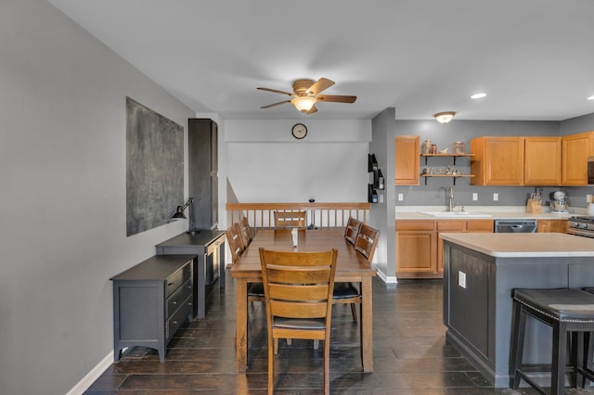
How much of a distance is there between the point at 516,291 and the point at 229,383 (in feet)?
6.70

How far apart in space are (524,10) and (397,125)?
9.94ft

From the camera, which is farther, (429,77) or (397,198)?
(397,198)

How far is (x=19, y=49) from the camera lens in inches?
60.6

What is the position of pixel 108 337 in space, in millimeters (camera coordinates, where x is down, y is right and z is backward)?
(1071, -1439, -2256)

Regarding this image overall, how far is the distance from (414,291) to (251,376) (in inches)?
98.6

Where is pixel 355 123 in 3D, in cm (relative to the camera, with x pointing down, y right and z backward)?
(-123, 96, -493)

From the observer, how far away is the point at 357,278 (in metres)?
2.14

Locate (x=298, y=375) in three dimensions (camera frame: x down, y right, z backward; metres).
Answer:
(1.28, 0.01, -2.14)

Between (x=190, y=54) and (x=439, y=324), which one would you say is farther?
(x=439, y=324)

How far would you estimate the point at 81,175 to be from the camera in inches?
77.7

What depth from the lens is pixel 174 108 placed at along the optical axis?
141 inches

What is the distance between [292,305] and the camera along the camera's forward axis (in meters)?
1.85

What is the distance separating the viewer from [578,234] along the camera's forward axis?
13.0 feet

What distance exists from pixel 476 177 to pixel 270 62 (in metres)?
3.87

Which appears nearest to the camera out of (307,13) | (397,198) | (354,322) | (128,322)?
(307,13)

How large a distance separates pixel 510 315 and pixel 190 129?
3929 mm

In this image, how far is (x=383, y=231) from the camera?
4.24 meters

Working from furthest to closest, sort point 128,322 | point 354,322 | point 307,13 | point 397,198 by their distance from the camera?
point 397,198
point 354,322
point 128,322
point 307,13

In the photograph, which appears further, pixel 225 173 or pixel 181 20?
pixel 225 173

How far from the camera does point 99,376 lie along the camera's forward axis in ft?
6.99

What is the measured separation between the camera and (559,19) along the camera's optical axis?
1.91m

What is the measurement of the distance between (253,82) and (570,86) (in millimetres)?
3410
